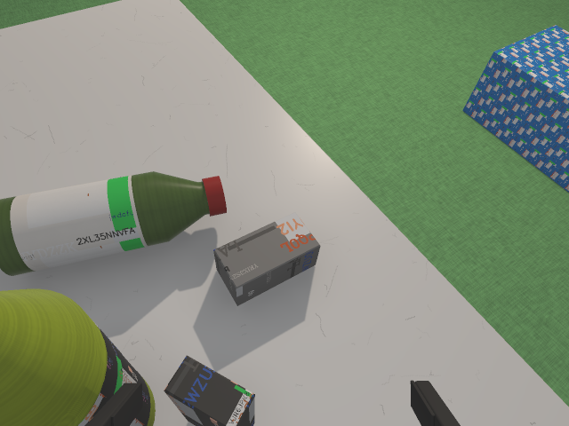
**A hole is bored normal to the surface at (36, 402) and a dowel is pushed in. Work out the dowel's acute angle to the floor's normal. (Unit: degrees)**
63

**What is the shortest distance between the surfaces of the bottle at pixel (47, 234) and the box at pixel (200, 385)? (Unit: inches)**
4.2

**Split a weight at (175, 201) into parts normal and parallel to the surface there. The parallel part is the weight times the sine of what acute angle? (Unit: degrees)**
42

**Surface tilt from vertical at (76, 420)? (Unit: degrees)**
0

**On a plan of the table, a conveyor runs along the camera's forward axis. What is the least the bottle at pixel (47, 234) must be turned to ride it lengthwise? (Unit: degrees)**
68

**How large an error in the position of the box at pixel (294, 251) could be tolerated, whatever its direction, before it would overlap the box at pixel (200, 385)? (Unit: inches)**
2.4

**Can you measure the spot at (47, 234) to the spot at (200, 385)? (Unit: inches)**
6.2

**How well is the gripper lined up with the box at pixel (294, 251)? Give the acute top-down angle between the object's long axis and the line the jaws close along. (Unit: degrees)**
31

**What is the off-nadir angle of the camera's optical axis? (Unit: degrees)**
36

